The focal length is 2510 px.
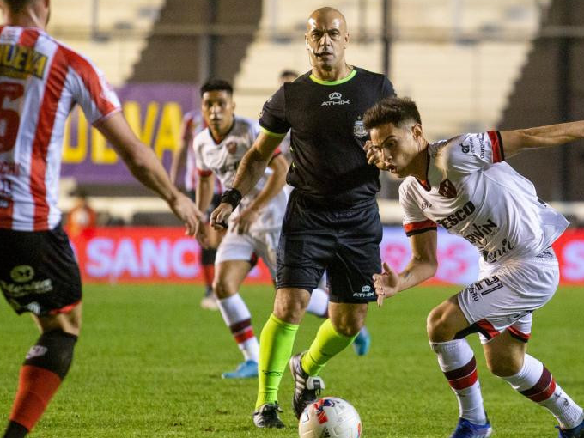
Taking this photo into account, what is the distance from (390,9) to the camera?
145 ft

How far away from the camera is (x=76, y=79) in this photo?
10243 mm

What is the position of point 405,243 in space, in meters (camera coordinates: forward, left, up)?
(39.72, -1.80, -0.39)

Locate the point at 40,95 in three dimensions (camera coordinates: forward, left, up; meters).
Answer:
(10.12, 1.01, 0.50)

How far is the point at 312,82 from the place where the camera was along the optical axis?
14.4 metres

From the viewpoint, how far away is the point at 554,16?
153 feet

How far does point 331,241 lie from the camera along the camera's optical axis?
14.4m

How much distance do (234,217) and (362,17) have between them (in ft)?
95.1

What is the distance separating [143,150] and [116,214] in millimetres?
35255

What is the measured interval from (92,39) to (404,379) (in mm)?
29960

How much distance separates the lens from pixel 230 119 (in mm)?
19859

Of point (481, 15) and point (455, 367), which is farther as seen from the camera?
point (481, 15)

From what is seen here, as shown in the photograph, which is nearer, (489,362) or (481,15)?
(489,362)

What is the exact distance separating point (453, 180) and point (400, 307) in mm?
21071

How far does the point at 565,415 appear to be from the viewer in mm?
12869

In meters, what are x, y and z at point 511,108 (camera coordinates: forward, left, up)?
(47.31, -4.14, 2.08)

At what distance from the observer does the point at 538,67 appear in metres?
46.7

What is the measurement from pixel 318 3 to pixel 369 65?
2.63m

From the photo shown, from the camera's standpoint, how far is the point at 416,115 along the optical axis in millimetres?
12005

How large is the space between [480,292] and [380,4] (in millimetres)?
35394

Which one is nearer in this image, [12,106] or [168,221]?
[12,106]

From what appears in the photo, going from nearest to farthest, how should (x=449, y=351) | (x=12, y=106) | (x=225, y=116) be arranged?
(x=12, y=106)
(x=449, y=351)
(x=225, y=116)

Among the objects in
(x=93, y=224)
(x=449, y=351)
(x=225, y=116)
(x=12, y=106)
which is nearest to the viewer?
(x=12, y=106)
